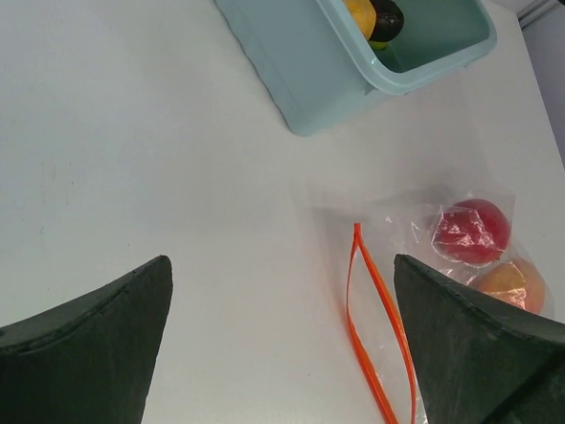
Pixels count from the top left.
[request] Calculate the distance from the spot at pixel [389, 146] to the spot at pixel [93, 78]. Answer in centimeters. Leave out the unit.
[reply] 33.4
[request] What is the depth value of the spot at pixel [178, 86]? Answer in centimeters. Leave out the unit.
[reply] 35.4
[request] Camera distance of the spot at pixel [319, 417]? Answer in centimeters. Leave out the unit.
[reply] 32.7
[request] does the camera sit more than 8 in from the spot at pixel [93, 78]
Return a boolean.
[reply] true
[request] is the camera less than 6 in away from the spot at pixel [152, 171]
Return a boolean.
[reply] false
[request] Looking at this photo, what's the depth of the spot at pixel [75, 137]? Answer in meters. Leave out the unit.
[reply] 0.297
